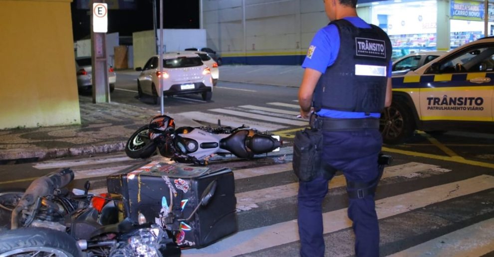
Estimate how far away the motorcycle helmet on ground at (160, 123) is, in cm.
803.1
